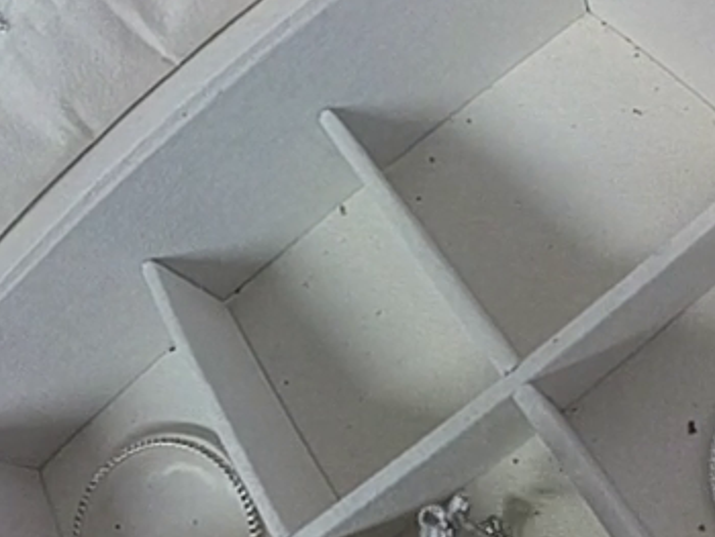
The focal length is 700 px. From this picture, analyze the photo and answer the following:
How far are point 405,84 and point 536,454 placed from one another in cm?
9.5

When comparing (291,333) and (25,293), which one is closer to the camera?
(25,293)

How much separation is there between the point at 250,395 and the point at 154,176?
0.056 meters

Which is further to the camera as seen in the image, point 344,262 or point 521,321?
point 344,262

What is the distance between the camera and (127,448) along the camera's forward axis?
191 millimetres

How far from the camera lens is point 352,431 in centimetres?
16.6

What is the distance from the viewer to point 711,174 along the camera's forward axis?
0.502 ft

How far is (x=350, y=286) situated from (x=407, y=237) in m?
0.040

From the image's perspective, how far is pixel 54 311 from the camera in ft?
0.543

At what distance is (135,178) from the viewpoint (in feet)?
0.505

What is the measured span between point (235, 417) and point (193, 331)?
1.01 inches

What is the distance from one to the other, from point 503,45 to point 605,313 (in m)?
0.090

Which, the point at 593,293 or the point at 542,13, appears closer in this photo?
the point at 593,293

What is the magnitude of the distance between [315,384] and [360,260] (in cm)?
3.4

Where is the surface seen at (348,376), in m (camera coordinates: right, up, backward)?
(-0.002, -0.027, -0.172)

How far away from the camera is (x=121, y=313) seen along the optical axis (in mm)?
178

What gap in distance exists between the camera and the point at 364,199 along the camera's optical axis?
0.190 m

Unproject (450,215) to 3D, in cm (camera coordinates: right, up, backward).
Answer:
(2.4, 1.4, -17.8)

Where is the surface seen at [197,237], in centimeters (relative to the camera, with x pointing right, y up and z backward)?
(-4.1, 0.8, -17.4)

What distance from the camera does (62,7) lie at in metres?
0.141

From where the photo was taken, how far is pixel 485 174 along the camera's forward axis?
0.585ft
